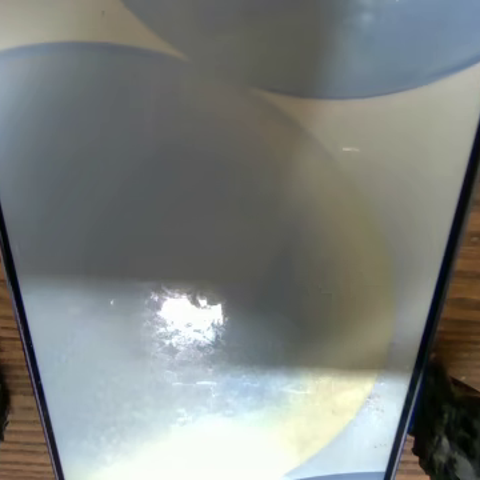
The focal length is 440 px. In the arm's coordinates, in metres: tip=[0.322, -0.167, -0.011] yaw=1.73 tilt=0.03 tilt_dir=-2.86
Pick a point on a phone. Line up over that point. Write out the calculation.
Phone: at (231, 144)
Going straight down, the gripper lands at: (211, 394)
Offset right in the image ≈ 0.003 m
Offset up in the image ≈ 0.056 m
Image right, in the arm's axes = (cos(yaw), sin(yaw)) = (cos(1.73), sin(1.73)) = (-0.159, 0.987)
Image up, in the arm's axes = (-sin(yaw), cos(yaw)) = (-0.987, -0.159)
Move = offset right × image right + offset up × image up = 0.003 × (-0.159, 0.987) + 0.056 × (-0.987, -0.159) = (-0.056, -0.006) m
New position = tip + move = (0.322, -0.167) + (-0.056, -0.006) = (0.266, -0.173) m
Length of the move = √((-0.056)² + (-0.006)²) = 0.056 m
Lined up to begin with (within 0.02 m)? 0.056 ≥ 0.02, so no
